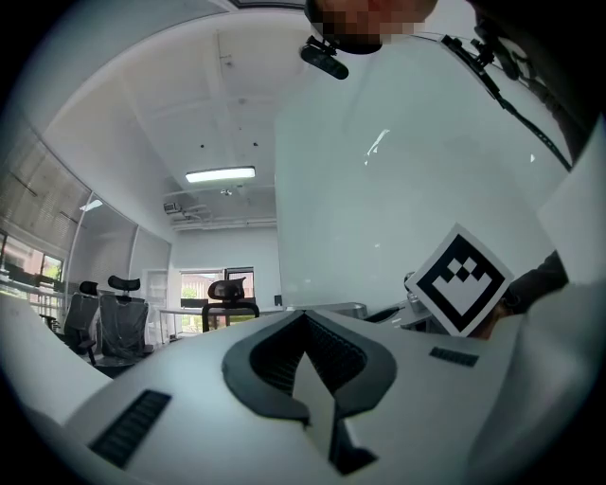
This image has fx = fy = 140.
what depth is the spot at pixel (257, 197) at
Approximately 395 centimeters
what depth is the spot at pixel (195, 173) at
Approximately 195 centimeters
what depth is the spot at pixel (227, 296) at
Approximately 102 centimeters
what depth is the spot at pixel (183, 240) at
Approximately 342 centimeters
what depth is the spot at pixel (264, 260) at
Approximately 379 centimeters
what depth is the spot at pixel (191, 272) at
Approximately 331 centimeters
